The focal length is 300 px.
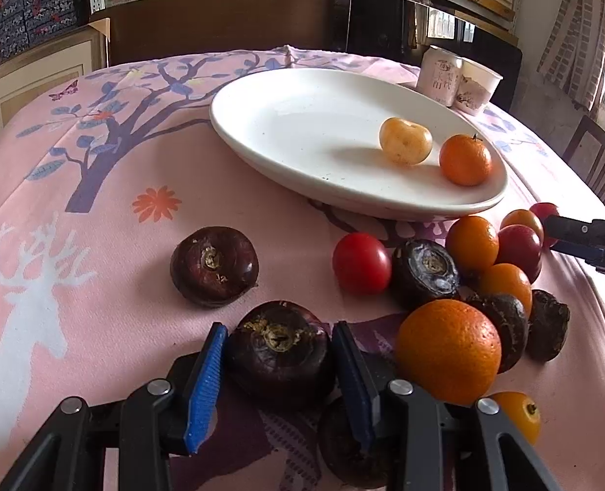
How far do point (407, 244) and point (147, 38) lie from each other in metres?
1.13

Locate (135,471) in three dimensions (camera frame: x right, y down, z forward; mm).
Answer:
(-33, 46, 41)

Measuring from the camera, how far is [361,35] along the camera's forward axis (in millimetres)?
895

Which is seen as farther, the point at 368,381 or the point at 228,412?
the point at 228,412

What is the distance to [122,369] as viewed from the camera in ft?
0.35

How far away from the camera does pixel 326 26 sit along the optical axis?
91.3 cm

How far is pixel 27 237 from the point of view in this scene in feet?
0.46

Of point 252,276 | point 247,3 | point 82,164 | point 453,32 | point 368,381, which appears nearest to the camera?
point 368,381

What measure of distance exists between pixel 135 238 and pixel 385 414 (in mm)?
155

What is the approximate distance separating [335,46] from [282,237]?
3.636ft

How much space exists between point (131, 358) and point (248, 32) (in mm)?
1124

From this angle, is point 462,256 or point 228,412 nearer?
point 228,412

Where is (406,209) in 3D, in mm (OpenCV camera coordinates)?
(54, -18, 147)

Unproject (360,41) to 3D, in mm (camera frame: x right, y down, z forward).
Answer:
(227, -754, 913)

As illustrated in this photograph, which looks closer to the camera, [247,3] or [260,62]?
[260,62]

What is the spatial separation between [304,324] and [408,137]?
16.7 cm

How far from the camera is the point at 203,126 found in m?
0.25

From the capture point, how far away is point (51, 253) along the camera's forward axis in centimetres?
13.7

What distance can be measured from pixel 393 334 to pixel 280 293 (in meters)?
0.06

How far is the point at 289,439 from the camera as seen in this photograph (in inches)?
3.93

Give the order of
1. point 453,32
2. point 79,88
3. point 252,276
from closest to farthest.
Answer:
point 252,276, point 79,88, point 453,32

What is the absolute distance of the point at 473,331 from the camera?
0.09 metres

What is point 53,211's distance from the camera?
0.16 m
